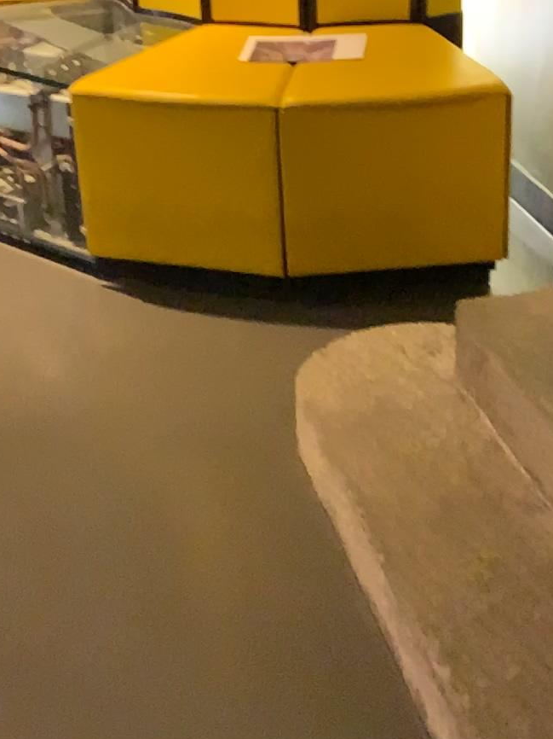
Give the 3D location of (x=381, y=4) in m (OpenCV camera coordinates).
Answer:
(0.27, -0.93, 3.41)

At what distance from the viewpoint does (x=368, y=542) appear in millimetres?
2122

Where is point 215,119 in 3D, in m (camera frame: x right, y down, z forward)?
(-0.14, -0.55, 2.98)

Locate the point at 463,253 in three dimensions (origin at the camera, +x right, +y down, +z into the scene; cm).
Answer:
(43, -27, 312)

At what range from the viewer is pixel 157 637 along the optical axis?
214cm

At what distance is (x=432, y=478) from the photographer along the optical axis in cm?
224

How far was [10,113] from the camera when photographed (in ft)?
11.3

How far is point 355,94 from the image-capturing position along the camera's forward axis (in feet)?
9.60

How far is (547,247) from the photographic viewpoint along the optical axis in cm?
339

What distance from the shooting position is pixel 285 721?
6.44 feet

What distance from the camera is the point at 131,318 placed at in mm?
3133

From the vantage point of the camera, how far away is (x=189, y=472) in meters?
2.55
